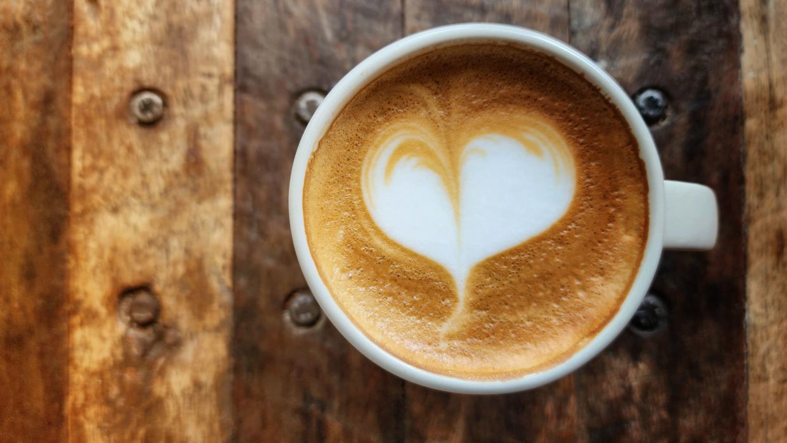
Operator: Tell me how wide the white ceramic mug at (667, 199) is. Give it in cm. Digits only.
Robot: 9.8
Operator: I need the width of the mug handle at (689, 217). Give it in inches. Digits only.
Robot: 0.8
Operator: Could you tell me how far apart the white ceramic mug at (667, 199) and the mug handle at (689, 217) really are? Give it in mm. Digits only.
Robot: 8
